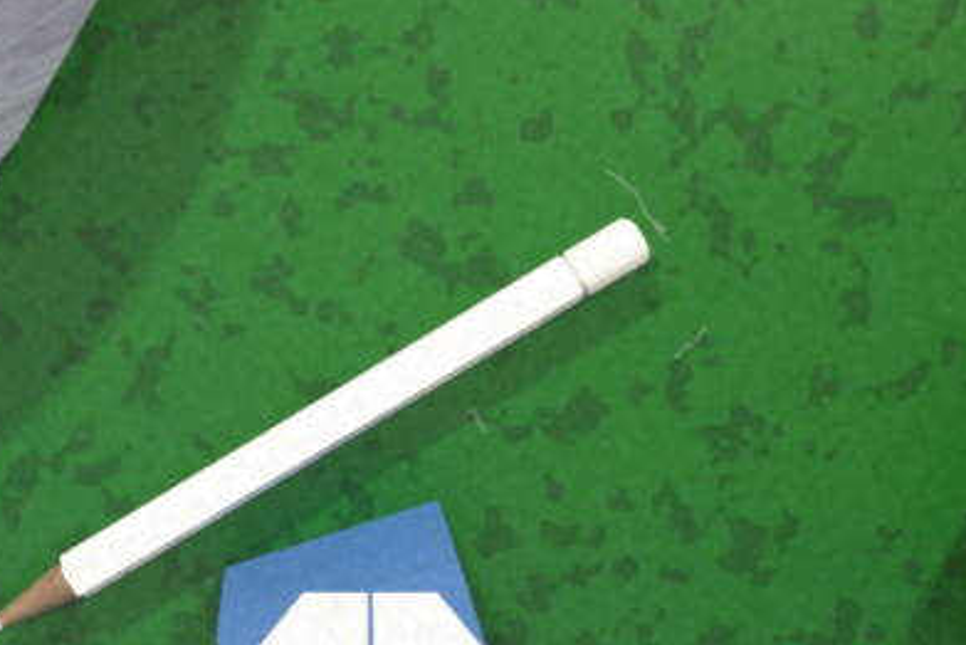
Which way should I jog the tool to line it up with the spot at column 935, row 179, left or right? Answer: right
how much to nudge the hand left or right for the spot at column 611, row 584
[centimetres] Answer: right by 4.0 centimetres
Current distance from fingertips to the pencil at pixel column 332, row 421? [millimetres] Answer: around 74 millimetres
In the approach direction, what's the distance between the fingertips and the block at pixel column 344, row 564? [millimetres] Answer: around 66 millimetres
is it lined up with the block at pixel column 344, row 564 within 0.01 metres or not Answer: no
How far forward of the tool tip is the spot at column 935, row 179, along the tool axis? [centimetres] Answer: around 8.9 centimetres
